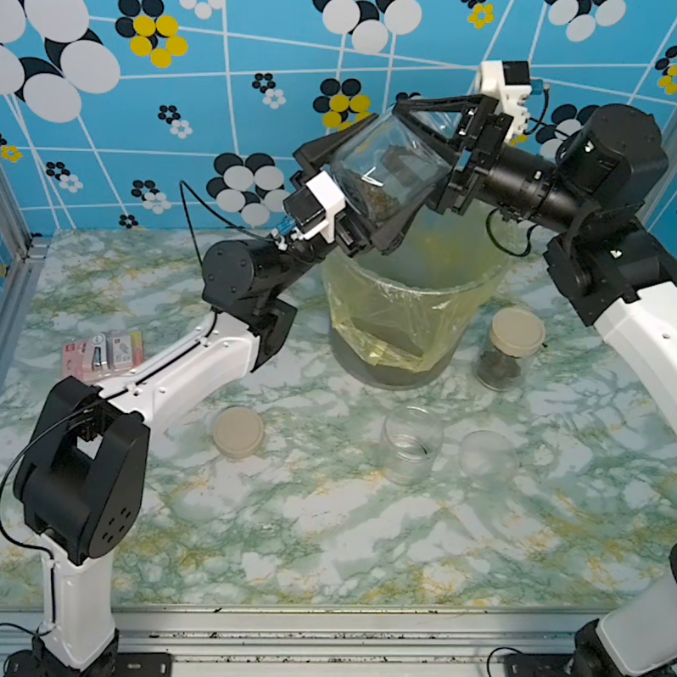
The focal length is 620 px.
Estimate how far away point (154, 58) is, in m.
0.986
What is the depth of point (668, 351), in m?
0.481
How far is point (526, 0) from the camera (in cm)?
90.9
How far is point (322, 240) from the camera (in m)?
0.619
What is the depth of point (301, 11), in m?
0.929
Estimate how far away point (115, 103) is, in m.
1.044
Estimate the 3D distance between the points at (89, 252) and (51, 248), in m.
0.078
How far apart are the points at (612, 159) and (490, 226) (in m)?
0.125
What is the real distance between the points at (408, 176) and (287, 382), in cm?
48.6
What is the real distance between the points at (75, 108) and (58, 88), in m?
0.040
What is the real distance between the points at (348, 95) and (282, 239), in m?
0.498
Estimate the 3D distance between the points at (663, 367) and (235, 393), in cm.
65.8
